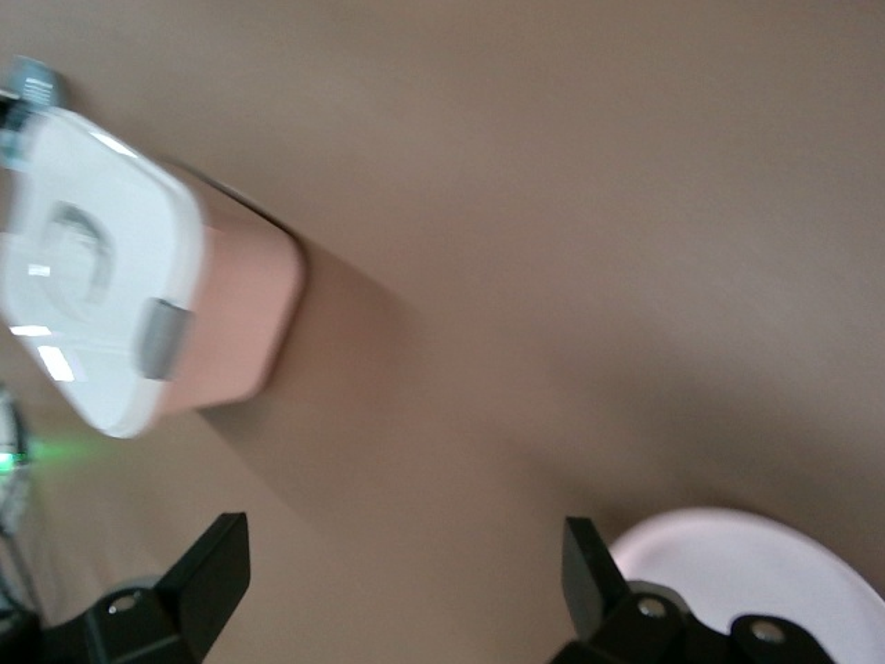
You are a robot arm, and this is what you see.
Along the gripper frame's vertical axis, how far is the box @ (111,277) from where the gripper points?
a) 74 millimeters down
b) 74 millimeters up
b
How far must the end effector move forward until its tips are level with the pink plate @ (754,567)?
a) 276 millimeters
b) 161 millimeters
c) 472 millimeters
b
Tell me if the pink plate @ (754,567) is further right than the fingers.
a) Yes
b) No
a
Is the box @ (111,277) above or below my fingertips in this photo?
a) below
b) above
b
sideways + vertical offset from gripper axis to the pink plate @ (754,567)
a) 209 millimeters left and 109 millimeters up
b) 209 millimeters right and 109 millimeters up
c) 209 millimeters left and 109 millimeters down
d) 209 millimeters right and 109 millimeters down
d
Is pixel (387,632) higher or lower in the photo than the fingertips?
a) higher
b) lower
b
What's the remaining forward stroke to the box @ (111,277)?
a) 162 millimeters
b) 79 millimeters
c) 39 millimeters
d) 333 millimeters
d
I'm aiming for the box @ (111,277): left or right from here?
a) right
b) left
b
